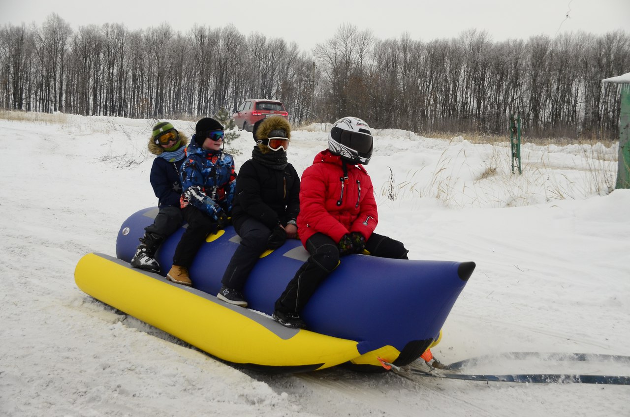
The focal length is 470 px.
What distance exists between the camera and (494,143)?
15.4m

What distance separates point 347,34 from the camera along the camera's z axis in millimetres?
39812

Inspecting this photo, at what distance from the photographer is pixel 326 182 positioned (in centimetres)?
331

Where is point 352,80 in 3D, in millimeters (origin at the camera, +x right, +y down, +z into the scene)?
(2047, -6969, 25406)

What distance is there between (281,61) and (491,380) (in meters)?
48.6

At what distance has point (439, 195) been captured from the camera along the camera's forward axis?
8.09 metres

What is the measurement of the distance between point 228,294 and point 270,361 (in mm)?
786

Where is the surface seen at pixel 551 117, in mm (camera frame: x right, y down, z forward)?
(17699, -6782, 34906)

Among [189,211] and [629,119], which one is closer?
[189,211]

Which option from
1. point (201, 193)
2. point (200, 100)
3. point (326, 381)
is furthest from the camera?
point (200, 100)

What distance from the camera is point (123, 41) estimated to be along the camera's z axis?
1900 inches

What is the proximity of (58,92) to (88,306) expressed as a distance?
5294cm

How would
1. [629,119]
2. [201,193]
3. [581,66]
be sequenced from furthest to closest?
[581,66] → [629,119] → [201,193]

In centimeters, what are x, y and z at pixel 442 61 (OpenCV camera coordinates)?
(1061, -1229, 3897)

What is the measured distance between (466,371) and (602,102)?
36.6m

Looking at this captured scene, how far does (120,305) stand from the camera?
384cm

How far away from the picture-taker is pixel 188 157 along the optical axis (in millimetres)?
4176

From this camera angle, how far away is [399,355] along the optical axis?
2846 millimetres

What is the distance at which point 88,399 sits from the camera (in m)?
2.25

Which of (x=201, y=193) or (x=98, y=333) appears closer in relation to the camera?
(x=98, y=333)

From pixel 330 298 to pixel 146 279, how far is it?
174 cm

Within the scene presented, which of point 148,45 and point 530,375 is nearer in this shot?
point 530,375

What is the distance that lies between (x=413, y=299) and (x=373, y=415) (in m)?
0.67
